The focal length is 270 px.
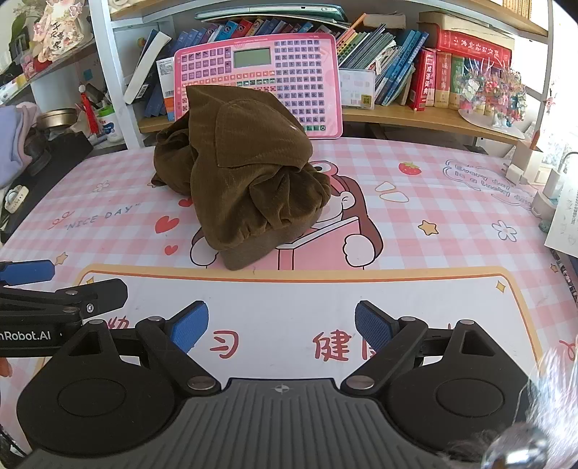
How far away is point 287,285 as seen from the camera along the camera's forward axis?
0.245 meters

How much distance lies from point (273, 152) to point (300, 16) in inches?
13.32

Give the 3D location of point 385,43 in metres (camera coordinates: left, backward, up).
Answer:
(-0.210, -0.397, 0.390)

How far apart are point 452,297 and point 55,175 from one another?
791 millimetres

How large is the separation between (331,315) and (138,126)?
0.581m

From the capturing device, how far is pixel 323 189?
0.862 ft

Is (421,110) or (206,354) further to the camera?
(421,110)

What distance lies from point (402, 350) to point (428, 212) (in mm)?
287

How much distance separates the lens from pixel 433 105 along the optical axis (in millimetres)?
506

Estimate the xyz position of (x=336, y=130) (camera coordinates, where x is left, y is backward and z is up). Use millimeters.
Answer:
(-103, -453, 199)

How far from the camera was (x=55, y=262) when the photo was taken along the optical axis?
29.1cm

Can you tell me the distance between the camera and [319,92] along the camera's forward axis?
0.432 m

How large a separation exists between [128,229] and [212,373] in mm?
234

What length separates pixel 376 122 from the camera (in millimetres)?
465

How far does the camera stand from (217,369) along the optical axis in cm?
19.3

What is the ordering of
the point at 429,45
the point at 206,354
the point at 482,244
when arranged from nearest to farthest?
the point at 206,354, the point at 482,244, the point at 429,45

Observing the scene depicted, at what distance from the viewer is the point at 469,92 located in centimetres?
38.1

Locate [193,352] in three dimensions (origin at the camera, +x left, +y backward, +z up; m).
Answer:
(0.072, -0.205, -0.093)

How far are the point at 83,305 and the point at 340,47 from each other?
56.7 cm

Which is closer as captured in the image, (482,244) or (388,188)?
(482,244)

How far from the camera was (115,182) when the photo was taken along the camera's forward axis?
431 millimetres

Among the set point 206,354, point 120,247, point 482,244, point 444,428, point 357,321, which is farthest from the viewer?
point 120,247
